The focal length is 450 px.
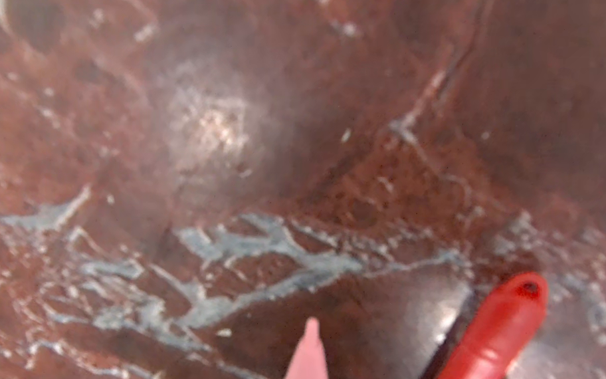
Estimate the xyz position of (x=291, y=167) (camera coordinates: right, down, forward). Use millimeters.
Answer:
(-2, -3, 68)

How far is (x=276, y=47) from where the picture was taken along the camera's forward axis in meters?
0.06

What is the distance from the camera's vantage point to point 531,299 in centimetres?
6.8

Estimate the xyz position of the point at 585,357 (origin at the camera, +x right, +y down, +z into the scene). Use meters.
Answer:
(0.046, 0.026, 0.074)

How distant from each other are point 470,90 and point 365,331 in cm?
4.1

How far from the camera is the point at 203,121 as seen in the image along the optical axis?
2.62 inches

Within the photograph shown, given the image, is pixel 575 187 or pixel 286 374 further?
pixel 286 374

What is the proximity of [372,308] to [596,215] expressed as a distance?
0.04 metres

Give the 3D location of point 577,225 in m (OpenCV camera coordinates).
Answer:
(0.039, 0.005, 0.065)

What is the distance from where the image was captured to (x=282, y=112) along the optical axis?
6.4 cm

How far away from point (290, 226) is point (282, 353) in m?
0.03

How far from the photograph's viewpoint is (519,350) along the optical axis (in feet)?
0.23

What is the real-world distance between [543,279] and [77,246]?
3.08 inches

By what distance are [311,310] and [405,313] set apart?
16mm

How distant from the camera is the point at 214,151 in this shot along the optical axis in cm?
6.8

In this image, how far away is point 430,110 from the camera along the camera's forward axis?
61 millimetres

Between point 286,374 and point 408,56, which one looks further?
point 286,374

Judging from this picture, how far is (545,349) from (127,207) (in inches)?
2.87

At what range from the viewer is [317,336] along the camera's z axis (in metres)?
0.08

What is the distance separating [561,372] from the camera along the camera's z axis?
75mm
